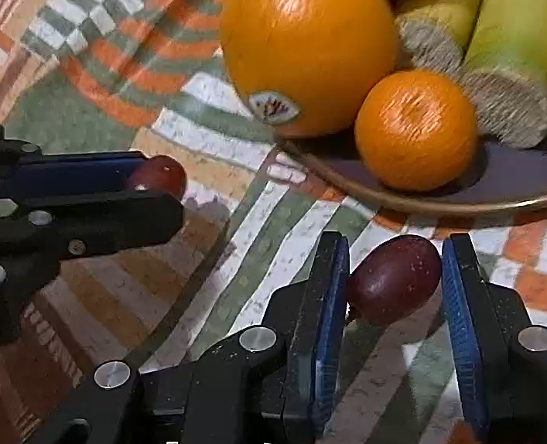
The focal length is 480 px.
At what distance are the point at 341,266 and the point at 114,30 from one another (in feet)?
0.867

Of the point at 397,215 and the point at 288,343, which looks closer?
the point at 288,343

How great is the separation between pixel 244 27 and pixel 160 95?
0.119 m

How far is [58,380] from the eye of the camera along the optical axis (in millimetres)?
175

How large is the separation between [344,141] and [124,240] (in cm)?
8.4

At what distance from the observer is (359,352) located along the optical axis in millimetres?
136

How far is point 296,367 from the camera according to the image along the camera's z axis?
80mm

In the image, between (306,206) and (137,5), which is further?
(137,5)

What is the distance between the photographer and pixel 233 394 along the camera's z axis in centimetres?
7.4

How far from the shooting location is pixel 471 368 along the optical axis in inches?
2.93

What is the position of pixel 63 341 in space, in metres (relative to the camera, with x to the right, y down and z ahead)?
(-0.091, 0.053, 0.187)

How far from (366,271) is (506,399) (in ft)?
0.180

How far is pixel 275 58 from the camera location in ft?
0.453

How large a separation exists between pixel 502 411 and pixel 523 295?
0.066m

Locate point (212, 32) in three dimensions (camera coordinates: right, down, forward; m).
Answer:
(-0.039, -0.107, 0.261)

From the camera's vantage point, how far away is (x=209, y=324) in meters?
0.166

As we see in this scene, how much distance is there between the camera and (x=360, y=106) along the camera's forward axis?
14.7cm

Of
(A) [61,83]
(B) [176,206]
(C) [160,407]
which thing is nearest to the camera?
(C) [160,407]

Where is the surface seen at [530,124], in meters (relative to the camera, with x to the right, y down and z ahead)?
(0.078, -0.028, 0.128)

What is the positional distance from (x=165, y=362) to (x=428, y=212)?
0.342 ft

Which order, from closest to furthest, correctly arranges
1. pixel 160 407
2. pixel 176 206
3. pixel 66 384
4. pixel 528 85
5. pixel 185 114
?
pixel 160 407 → pixel 528 85 → pixel 176 206 → pixel 66 384 → pixel 185 114

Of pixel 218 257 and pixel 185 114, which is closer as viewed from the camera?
pixel 218 257

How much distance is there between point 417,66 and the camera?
6.37 inches
